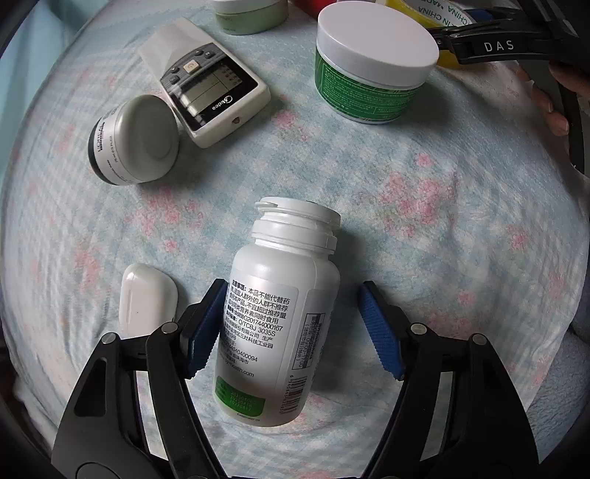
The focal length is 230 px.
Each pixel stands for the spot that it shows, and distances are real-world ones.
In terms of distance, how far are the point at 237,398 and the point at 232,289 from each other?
0.050m

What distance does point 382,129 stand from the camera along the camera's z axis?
0.127 metres

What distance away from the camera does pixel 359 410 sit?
0.110m

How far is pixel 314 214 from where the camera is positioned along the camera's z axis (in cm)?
8.8

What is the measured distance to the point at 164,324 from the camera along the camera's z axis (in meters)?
0.073

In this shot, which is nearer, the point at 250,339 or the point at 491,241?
the point at 250,339

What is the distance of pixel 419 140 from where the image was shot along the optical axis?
12.4 cm

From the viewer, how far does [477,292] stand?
0.365ft

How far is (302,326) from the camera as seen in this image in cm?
8.0

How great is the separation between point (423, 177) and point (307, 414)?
6.70 inches

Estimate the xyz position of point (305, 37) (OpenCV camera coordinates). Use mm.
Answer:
(8, -152, 136)

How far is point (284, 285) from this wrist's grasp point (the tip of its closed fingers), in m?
0.053

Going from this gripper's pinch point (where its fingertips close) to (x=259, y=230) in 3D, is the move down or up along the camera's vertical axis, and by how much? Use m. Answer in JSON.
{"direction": "up", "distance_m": 0.033}

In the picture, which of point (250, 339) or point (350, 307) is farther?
point (350, 307)

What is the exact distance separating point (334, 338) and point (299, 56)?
192mm

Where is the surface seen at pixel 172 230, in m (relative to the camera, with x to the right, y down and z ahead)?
(-0.079, 0.003, 0.130)

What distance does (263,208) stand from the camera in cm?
9.4

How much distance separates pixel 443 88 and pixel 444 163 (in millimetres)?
69

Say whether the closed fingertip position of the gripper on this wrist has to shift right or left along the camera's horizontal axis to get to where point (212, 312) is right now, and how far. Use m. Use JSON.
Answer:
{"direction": "left", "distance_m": 0.035}

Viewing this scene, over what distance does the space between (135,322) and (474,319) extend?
228 millimetres

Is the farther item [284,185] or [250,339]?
[284,185]

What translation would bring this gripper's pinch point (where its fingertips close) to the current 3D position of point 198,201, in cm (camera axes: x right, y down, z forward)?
(-5.9, -5.0, 0.0)

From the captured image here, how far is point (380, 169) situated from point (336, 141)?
0.031 m

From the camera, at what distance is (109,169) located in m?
0.096

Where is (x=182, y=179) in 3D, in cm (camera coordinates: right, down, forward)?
(-7.3, -3.0, 13.2)
